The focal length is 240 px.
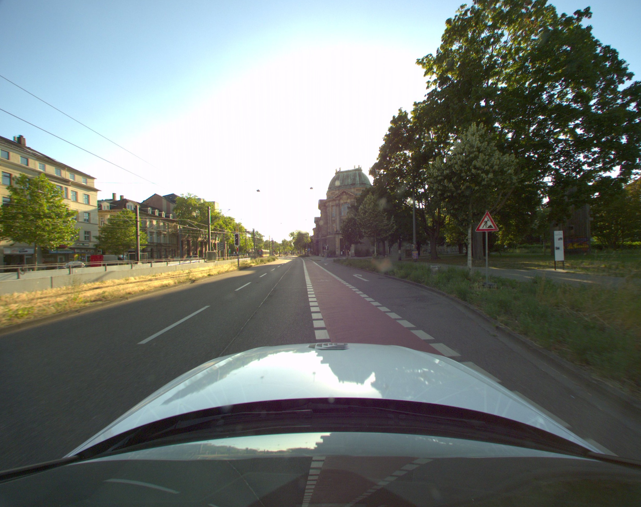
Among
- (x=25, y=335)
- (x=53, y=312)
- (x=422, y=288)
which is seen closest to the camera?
(x=25, y=335)

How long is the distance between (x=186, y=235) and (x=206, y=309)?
74.6 meters

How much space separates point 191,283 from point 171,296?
12.0ft

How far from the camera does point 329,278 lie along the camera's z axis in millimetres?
14528

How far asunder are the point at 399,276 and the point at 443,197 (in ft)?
15.9

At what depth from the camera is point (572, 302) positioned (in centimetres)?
529

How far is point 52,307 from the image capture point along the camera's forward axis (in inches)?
245

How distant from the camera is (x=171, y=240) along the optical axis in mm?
75600

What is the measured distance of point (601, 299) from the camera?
452 centimetres

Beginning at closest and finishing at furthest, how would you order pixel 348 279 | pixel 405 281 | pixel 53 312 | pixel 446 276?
1. pixel 53 312
2. pixel 446 276
3. pixel 405 281
4. pixel 348 279

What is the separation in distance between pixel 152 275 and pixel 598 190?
29.5 m

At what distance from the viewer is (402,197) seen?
26718 millimetres

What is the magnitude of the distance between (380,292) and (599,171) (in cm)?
1633

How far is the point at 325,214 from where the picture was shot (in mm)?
79530

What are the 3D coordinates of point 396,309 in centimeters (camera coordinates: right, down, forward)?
(195, 153, 649)

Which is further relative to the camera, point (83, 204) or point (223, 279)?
point (83, 204)

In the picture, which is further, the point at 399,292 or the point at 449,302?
the point at 399,292

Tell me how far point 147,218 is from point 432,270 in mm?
74830

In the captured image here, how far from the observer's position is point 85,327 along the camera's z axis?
197 inches

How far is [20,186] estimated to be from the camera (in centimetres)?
2944

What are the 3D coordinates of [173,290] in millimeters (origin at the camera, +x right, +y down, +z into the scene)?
(-6335, 1575, 10041)

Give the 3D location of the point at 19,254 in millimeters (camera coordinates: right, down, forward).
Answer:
(-43060, 288, 33798)

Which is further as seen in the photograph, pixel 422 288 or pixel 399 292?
pixel 422 288
